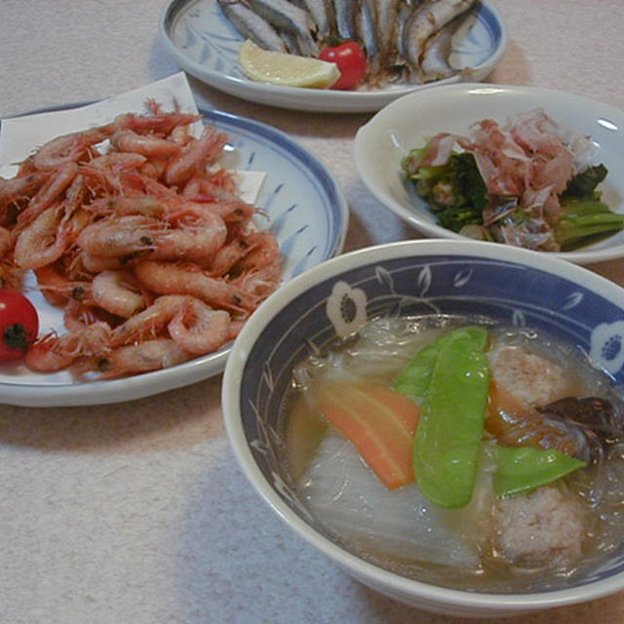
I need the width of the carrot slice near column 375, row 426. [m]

0.023 m.

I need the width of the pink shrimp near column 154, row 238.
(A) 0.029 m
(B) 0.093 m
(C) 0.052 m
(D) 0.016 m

(D)

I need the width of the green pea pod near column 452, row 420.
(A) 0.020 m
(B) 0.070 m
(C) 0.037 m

(A)

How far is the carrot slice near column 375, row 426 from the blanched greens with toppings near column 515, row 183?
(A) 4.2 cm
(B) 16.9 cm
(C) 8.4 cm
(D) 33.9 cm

(B)

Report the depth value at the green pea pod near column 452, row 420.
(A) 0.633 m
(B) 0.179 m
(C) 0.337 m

(C)

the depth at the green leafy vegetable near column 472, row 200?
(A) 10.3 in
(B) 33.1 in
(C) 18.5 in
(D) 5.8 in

(C)

